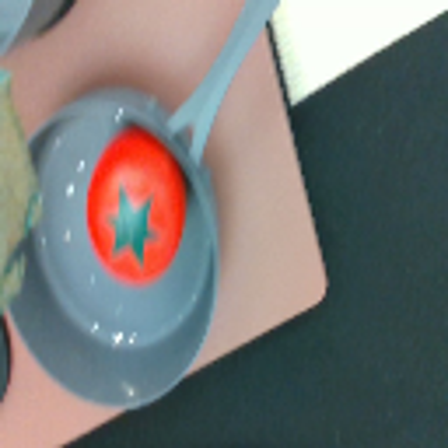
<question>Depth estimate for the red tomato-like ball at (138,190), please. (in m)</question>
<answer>About 0.247 metres.</answer>
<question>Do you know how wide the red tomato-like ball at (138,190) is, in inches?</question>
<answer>About 2.2 inches.</answer>
